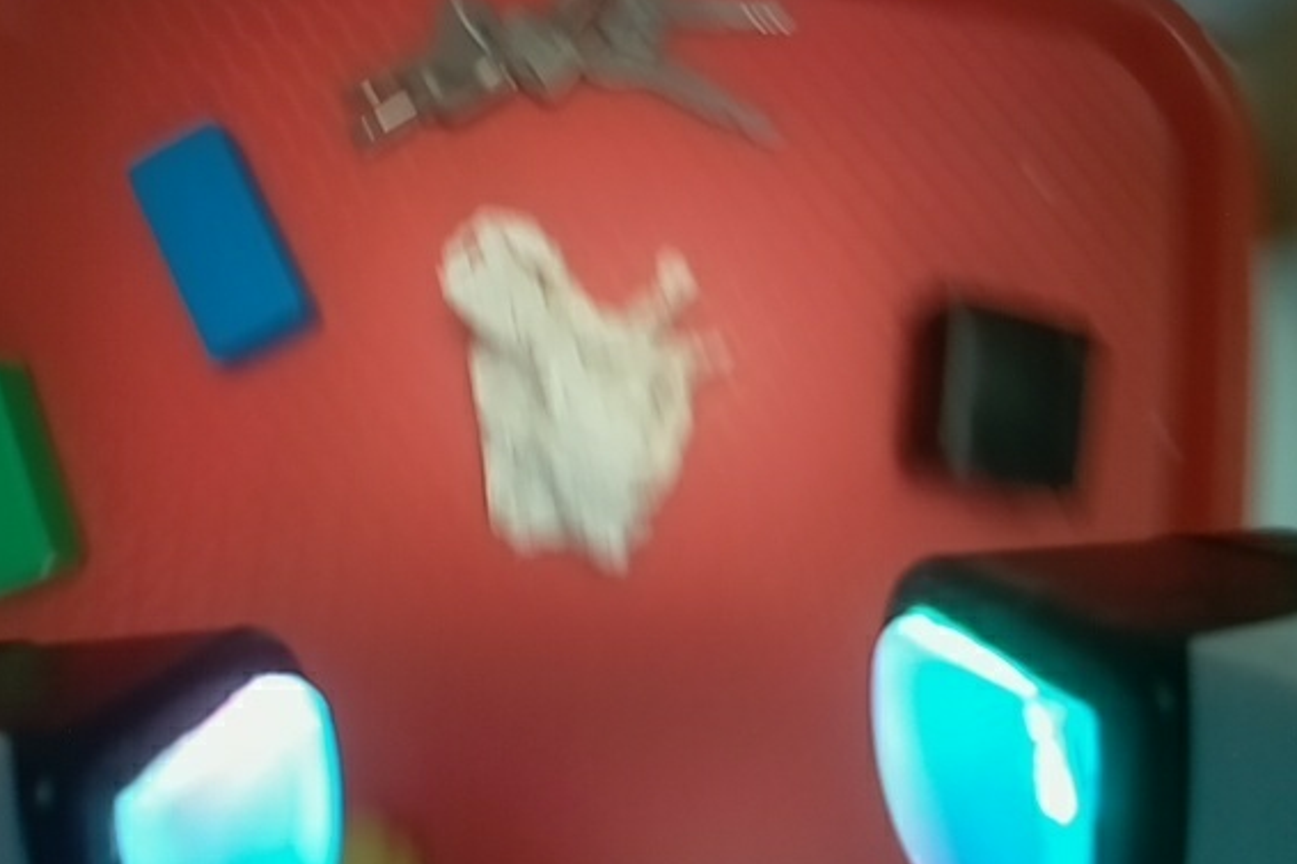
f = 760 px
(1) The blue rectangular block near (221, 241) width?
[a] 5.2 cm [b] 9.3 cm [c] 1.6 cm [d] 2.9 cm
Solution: d
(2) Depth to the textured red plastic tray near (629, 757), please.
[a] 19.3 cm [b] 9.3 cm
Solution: a
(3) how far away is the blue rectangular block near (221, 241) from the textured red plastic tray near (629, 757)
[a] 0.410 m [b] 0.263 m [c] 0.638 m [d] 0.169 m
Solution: d
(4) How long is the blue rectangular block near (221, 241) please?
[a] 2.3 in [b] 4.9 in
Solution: a
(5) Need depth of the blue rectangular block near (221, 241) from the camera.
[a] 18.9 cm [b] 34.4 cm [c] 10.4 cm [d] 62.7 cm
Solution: a
